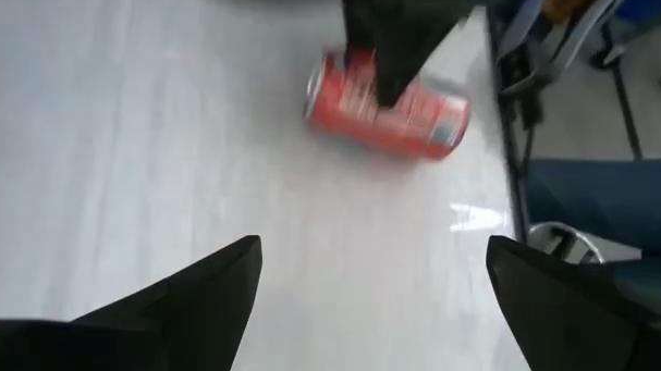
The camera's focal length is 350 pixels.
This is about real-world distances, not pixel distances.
The Euclidean distance from the spot at pixel (277, 118) to the spot at pixel (273, 37) measures 7.7 cm.
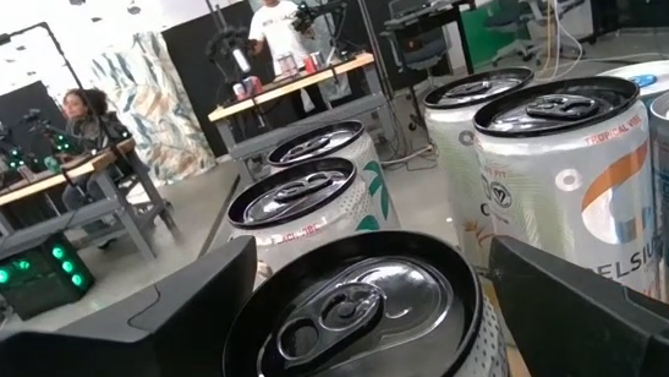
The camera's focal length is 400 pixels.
The Euclidean distance from the spot at pixel (76, 191) to the spot at pixel (152, 258) measures 84.5 cm.
